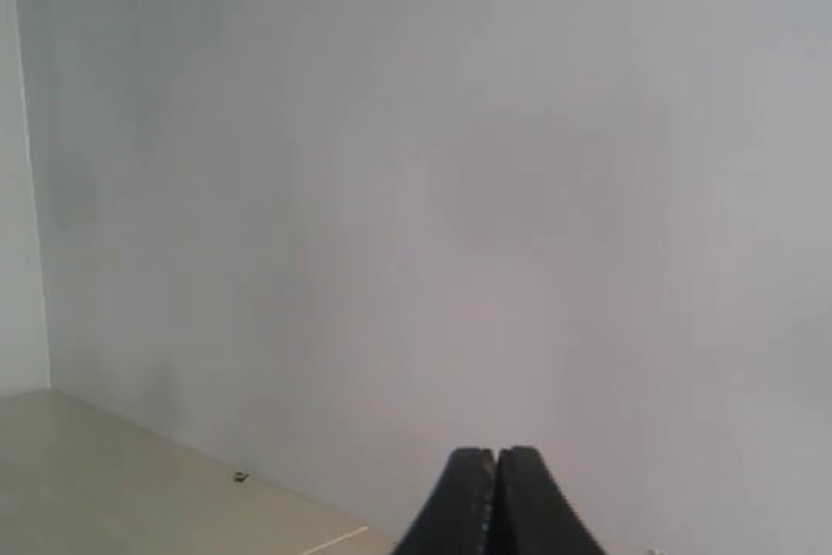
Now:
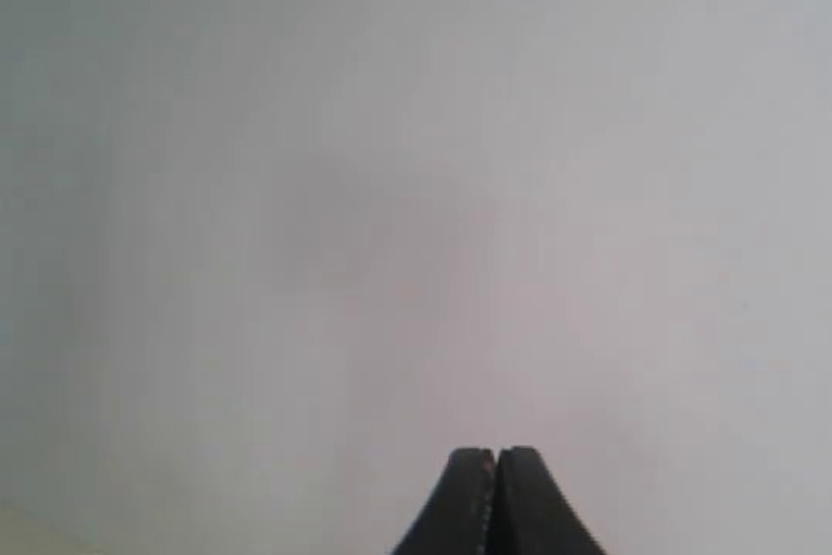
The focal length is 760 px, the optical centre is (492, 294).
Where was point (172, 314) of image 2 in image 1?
[358, 291]
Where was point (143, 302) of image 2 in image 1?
[331, 283]
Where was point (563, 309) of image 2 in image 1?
[758, 222]
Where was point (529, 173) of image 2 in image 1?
[693, 73]
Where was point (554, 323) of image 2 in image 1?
[749, 240]
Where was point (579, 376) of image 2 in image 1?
[789, 295]
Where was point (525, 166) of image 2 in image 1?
[686, 65]
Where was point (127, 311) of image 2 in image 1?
[320, 294]
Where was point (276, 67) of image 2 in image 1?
[403, 21]
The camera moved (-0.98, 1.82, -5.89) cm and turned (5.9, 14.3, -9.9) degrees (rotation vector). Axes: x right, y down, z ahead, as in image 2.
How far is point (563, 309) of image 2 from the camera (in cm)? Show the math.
Same point in image 1: (758, 222)
Lens distortion: small
With the camera's turn undone = (758, 222) rotated by (-5.9, -14.3, 9.9) degrees = (560, 331)
Shift in y = 331 - 309 = 22 px
Pixels from centre = 331 - 294 = 37 px
Depth = (focal length × move down - pixels from centre × move ahead) / shift = (760 × 1.82 - 37 × (-5.89)) / 22 = (1383.2 - (-217.93)) / 22 = 1601.13 / 22 = 72.8 cm
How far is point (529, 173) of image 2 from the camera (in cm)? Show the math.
Same point in image 1: (693, 73)
Lens distortion: small
With the camera's turn undone = (693, 73) rotated by (-5.9, -14.3, 9.9) degrees = (523, 182)
Shift in y = 182 - 173 = 9 px, too small to triangulate
Depth ≈ 73.6 cm
